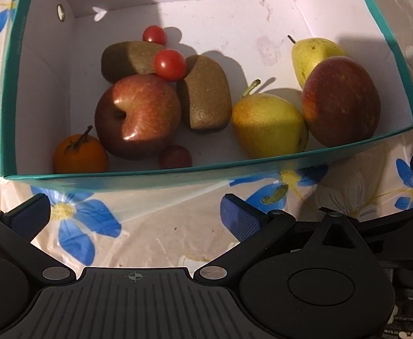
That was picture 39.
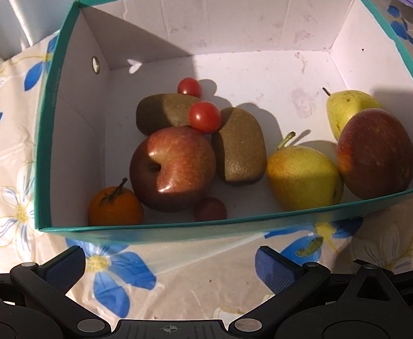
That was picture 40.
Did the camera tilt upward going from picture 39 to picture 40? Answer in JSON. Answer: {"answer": "yes"}
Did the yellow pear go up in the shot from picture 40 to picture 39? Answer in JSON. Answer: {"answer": "yes"}
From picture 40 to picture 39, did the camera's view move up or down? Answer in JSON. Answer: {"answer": "down"}
